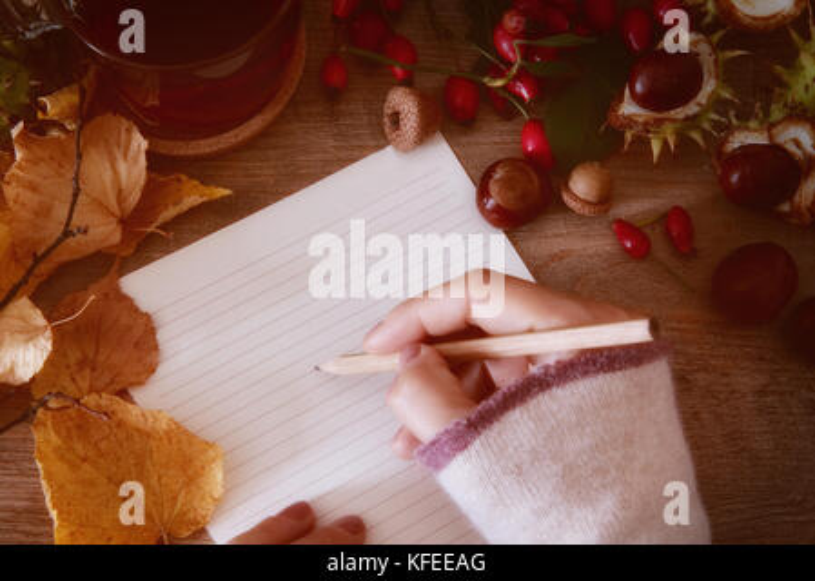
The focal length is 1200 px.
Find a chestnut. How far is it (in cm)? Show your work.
Pixel: (756, 282)
Edges: (717, 307), (792, 258)
Apparent size = sqrt((792 - 717)^2 + (307 - 258)^2) = 90 px
Actual size ≈ 3.7 cm
Distance from the camera = focal length * actual size / apparent size = 1200 * 3.7 / 90 = 49.3 cm
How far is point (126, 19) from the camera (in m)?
0.459
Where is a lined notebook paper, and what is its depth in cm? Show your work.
Pixel: (289, 333)
Edges: (274, 511), (343, 169)
Apparent size = sqrt((343 - 274)^2 + (511 - 169)^2) = 349 px
Actual size ≈ 14.4 cm
Distance from the camera = focal length * actual size / apparent size = 1200 * 14.4 / 349 = 49.5 cm
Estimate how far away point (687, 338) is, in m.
0.505
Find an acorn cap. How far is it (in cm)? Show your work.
Pixel: (409, 117)
Edges: (409, 88), (409, 149)
Apparent size = 149 - 88 = 61 px
Actual size ≈ 2.6 cm
Distance from the camera = focal length * actual size / apparent size = 1200 * 2.6 / 61 = 51.1 cm
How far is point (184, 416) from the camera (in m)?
0.491
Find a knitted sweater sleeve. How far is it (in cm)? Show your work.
Pixel: (578, 456)
Edges: (425, 463), (687, 449)
Apparent size = sqrt((687 - 425)^2 + (463 - 449)^2) = 262 px
Actual size ≈ 9.7 cm
Distance from the camera = focal length * actual size / apparent size = 1200 * 9.7 / 262 = 44.4 cm
